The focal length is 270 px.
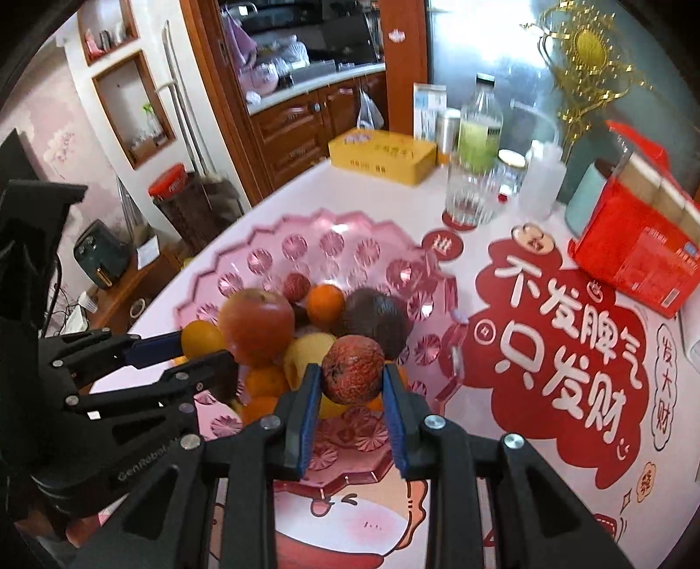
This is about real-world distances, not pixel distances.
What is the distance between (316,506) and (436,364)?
16.5cm

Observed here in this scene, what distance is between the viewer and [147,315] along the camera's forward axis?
0.327 meters

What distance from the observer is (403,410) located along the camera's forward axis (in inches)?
3.38

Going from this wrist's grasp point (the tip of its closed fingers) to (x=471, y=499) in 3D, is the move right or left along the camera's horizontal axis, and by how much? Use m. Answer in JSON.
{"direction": "right", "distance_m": 0.028}

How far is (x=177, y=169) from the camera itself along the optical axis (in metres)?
0.910

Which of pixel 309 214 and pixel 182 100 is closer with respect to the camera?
pixel 309 214

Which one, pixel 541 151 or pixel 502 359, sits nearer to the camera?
pixel 502 359

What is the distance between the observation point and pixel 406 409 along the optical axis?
86 mm

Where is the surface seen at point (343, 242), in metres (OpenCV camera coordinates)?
(-0.008, -0.065, 0.289)

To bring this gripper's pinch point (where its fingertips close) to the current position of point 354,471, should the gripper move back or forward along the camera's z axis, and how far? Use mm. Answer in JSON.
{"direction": "forward", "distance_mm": 20}

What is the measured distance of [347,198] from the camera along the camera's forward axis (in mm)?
408

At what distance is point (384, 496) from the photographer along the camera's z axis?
0.614 ft

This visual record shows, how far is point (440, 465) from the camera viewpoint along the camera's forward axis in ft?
0.202

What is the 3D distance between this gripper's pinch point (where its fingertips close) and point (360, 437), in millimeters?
84

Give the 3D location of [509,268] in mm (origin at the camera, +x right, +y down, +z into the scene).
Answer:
(205, -43, 303)

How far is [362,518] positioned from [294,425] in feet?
0.588

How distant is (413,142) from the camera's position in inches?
16.33

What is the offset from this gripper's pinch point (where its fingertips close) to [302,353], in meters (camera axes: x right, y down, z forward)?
(-0.038, 0.003, 0.071)

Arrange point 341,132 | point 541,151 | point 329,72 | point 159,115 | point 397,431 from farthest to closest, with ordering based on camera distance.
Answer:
point 341,132, point 329,72, point 159,115, point 541,151, point 397,431

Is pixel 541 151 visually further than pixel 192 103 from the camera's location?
No

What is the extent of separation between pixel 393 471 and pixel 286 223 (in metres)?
0.278

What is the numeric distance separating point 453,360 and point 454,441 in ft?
0.398

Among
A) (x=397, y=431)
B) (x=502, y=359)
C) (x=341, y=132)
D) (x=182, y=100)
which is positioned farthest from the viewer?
(x=341, y=132)

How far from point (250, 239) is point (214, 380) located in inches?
7.65

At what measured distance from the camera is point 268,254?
0.961 feet

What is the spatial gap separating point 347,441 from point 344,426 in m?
0.018

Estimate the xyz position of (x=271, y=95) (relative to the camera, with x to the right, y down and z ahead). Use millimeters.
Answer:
(-366, -954, 931)
